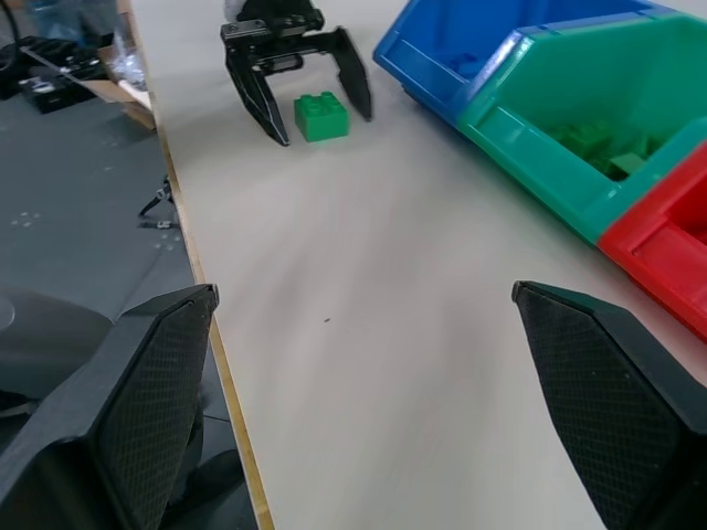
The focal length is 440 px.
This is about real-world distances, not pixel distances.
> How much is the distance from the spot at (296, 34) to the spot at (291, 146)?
About 8.5 centimeters apart.
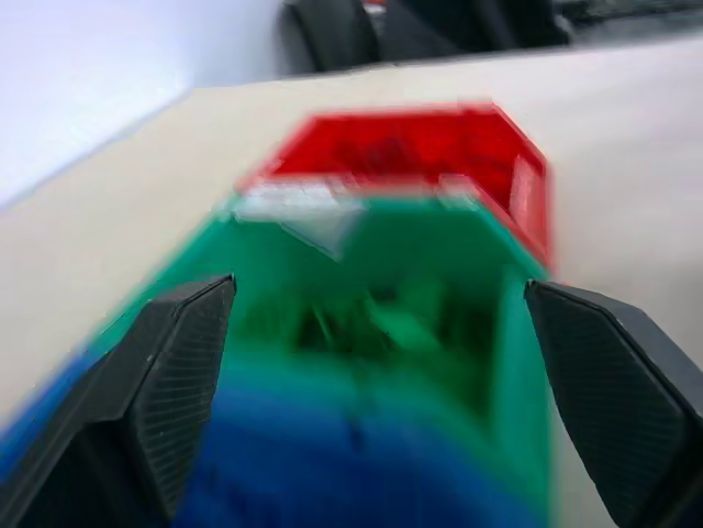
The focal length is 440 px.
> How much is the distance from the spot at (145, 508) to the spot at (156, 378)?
About 2.0 centimeters apart.
